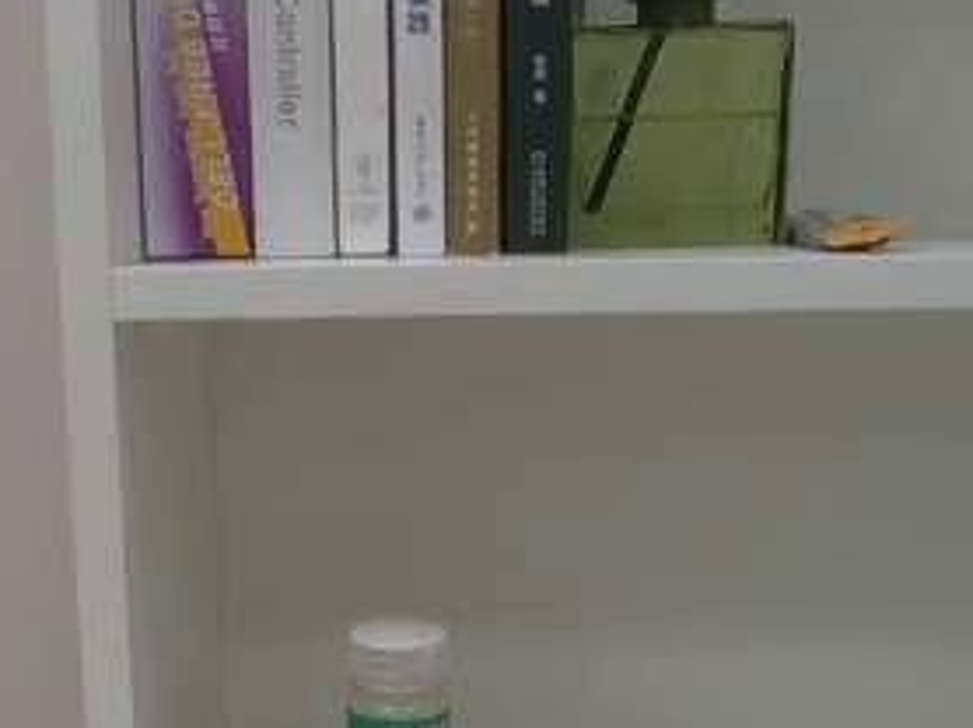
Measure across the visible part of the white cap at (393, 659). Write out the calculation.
Actual span ≈ 3.8 cm
Opposite edges: (348, 659), (449, 659)
Span in pixels = 449 - 348 = 101 px
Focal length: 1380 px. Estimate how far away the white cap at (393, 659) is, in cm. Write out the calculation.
Depth = focal length × actual span / span in pixels = 1380 × 3.8 / 101 = 51.9 cm
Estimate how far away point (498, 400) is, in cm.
70.8
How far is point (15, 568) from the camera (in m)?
0.755
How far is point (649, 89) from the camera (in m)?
0.554
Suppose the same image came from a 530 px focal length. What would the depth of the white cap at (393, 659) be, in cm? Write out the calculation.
Depth = focal length × actual span / span in pixels = 530 × 3.8 / 101 = 19.9 cm
